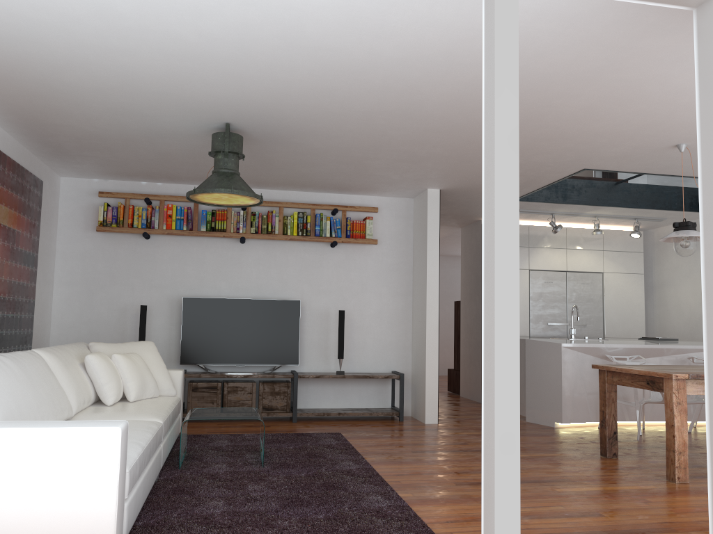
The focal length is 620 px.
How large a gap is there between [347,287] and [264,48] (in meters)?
3.92

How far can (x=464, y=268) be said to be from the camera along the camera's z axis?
9.15 metres

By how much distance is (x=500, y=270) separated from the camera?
2.02 meters

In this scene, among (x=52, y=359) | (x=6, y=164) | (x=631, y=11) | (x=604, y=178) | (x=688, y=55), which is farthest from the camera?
(x=604, y=178)

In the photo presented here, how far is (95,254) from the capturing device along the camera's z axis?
6.50 meters

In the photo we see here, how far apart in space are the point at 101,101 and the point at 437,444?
380 centimetres

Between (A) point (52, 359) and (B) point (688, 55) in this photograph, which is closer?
(B) point (688, 55)

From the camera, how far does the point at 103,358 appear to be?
4451 mm

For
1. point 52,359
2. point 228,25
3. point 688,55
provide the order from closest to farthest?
point 228,25 < point 688,55 < point 52,359

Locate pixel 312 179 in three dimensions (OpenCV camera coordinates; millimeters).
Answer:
(-457, -904, 6389)

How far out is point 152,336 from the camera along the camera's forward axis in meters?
6.53

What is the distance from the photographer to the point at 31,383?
327cm

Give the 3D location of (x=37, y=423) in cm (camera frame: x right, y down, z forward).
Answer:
(-128, 63, 248)

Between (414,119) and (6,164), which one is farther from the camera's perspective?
(6,164)

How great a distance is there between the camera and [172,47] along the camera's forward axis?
3364 mm

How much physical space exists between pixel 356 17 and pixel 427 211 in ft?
12.5

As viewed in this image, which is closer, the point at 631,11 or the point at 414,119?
the point at 631,11

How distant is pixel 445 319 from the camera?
13.0 m

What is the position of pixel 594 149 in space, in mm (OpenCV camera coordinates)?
(1975, -971, 5113)

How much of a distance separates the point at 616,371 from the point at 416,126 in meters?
2.49

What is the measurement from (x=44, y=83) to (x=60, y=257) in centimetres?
295

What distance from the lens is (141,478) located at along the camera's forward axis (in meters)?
3.10

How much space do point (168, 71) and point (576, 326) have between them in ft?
22.0
